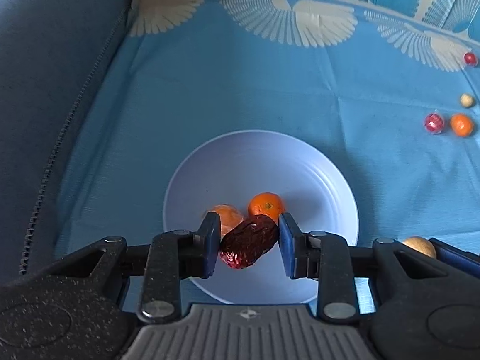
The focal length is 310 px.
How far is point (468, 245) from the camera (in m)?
0.305
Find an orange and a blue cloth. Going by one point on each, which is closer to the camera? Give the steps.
Orange: at (267, 203), depth ≈ 28.8 cm
Blue cloth: at (14, 83), depth ≈ 22.6 cm
Comparison: 22.6 < 28.8
Answer: blue cloth
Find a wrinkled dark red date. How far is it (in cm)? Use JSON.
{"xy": [254, 237], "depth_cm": 14.0}
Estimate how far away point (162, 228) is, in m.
0.284
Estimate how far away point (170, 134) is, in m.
0.353
